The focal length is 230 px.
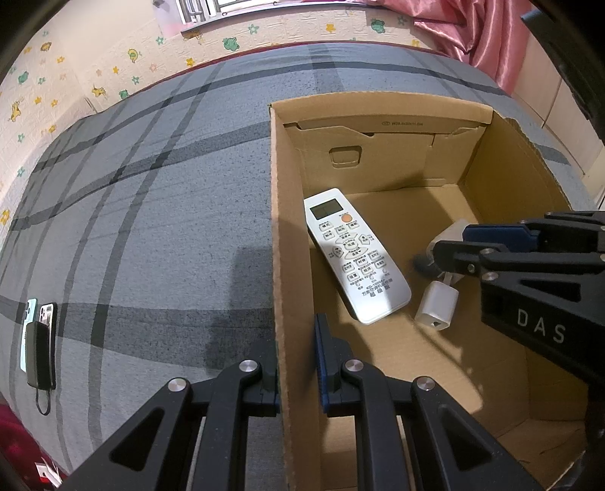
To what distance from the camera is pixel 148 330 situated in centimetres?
19.3

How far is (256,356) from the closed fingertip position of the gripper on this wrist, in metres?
0.051

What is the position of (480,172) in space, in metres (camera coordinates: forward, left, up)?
(0.185, -0.201, 0.099)

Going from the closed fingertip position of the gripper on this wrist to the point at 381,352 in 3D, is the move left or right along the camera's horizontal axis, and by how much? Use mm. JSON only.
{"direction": "right", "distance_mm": 66}

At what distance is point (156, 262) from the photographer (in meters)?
0.230

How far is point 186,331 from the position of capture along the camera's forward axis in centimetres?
19.1

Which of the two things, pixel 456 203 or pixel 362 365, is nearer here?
pixel 362 365

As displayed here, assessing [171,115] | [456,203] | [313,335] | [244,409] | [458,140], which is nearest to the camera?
[244,409]

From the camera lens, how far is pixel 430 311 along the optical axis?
0.484 feet

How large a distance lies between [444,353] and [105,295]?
0.370 meters

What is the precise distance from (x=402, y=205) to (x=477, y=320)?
13.8cm

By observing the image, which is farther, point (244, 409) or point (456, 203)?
point (456, 203)

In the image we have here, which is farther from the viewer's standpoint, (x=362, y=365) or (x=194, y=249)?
(x=194, y=249)

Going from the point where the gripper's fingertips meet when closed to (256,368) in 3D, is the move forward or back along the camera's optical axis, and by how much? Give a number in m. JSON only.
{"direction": "back", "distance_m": 0.056}

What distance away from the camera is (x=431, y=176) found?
0.707 ft

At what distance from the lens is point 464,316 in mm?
164

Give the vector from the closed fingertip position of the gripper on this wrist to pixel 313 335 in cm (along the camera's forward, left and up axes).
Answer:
(-1.9, -0.8, -0.2)

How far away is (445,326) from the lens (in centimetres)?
14.5

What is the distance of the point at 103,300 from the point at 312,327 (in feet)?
0.889

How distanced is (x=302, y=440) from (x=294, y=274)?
0.072 meters

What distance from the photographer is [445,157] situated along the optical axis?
0.625 feet

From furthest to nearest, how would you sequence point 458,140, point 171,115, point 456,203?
1. point 171,115
2. point 456,203
3. point 458,140

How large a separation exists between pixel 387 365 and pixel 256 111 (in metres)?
0.419

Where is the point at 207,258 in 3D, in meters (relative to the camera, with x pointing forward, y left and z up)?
(0.224, 0.092, 0.003)

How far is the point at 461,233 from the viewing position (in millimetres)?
167

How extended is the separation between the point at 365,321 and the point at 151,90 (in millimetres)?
955

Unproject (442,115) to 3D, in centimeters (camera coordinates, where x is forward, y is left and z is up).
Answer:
(14.6, -12.7, 12.9)
